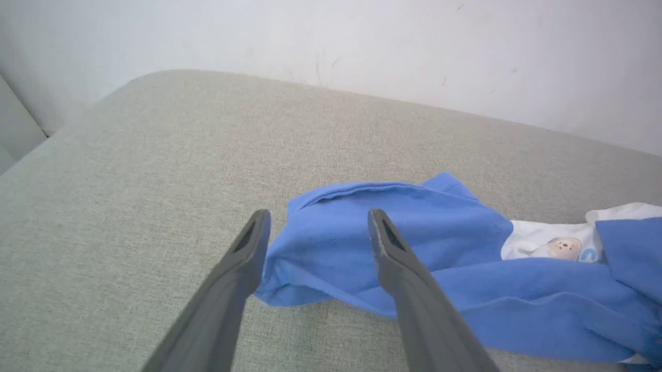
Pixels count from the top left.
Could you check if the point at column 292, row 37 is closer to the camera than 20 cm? No
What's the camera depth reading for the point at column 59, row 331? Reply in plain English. The camera is separated from the point at column 59, row 331 by 14 cm.
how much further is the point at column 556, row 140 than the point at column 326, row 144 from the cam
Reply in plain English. From the camera, the point at column 556, row 140 is more distant than the point at column 326, row 144 by 9 cm.
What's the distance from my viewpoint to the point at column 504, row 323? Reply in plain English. Measured from the camera, the point at column 504, row 323 is 15 cm away.
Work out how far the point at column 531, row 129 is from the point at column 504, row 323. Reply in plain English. The real-world distance between the point at column 531, row 129 and the point at column 504, row 323 is approximately 36 cm.
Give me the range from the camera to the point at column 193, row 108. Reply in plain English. The distance from the camera to the point at column 193, row 108 is 31 cm.
